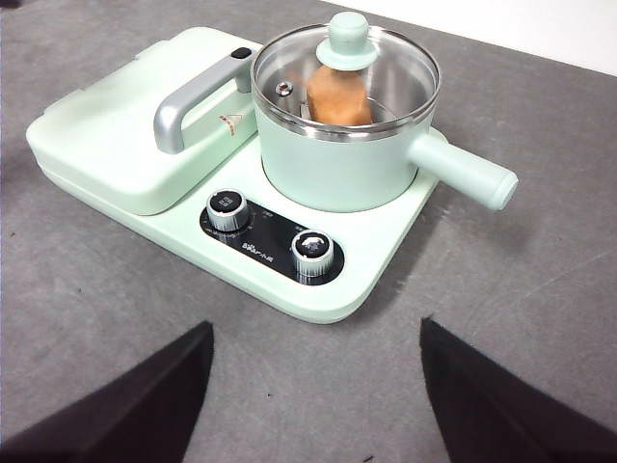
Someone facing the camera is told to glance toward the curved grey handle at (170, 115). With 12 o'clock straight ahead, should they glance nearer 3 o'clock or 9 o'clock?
3 o'clock
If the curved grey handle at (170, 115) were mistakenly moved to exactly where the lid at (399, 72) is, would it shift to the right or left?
right
